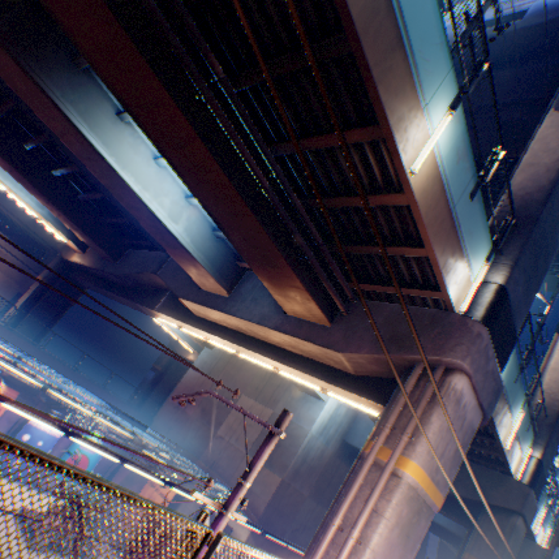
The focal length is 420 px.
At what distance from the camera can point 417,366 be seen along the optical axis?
11.7 m

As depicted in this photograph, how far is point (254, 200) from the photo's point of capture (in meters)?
10.8

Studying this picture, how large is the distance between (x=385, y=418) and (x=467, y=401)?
2459 millimetres

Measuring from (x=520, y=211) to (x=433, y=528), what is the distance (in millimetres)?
30122

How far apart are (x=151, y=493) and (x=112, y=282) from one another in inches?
536

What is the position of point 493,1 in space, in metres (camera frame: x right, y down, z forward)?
(5.34, -6.93, 11.57)

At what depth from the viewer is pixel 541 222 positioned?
541 inches

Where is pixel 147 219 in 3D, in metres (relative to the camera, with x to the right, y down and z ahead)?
(-4.99, -2.19, 15.64)

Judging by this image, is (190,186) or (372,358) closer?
(190,186)

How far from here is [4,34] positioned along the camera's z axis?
11.0m

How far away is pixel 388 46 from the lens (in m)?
7.94

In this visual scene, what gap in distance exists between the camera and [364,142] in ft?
30.7

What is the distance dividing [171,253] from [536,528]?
2964 cm

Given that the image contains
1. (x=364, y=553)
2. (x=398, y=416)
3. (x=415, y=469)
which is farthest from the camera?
(x=398, y=416)

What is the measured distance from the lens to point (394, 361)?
40.2 ft

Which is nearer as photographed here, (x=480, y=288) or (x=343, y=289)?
(x=480, y=288)

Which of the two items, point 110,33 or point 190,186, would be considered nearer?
point 110,33

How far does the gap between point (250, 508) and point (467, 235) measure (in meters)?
18.2

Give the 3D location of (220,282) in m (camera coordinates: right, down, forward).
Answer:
(-2.47, 0.18, 17.19)

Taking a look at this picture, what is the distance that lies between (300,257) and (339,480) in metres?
19.9

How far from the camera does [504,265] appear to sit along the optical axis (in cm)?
1292

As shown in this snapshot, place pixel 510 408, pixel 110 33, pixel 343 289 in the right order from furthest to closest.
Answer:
pixel 510 408 → pixel 343 289 → pixel 110 33

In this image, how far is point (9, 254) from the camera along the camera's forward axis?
39364 mm
